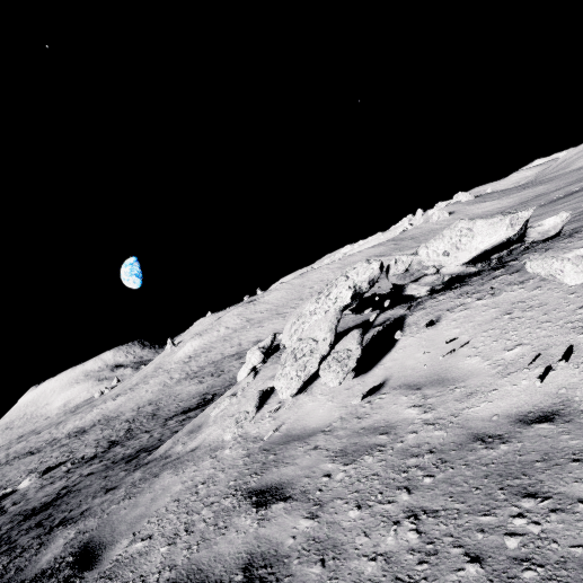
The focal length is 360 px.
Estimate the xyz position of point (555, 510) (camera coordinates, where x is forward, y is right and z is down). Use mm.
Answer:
(1828, 1279, 1069)

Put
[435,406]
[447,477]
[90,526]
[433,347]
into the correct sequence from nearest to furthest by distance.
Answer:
[447,477], [435,406], [433,347], [90,526]

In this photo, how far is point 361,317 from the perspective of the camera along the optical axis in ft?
118

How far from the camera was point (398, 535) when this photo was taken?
2108 millimetres

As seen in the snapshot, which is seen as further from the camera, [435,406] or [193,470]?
[193,470]

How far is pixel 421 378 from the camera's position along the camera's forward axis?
13.4 feet

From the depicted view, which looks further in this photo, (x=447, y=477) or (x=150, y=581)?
(x=150, y=581)

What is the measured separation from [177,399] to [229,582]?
40.3 metres

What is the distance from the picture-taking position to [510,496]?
2.03 m

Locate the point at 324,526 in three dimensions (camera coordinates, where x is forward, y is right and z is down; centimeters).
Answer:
(248, 22, 160)

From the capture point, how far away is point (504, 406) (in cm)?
294

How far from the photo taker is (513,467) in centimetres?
225

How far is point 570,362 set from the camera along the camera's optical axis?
2.99 m

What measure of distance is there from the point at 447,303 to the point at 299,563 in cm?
454

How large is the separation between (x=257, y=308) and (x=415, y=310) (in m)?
73.3

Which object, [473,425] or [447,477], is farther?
[473,425]

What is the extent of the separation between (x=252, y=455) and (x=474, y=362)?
279cm

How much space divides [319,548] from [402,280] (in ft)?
18.0

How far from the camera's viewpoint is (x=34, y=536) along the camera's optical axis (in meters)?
6.65

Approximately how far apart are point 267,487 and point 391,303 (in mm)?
6304

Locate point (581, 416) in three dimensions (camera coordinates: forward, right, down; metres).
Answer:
(2.45, 1.88, 0.82)

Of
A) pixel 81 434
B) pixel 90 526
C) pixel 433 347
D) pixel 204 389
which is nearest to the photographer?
pixel 433 347

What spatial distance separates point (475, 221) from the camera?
5.84m
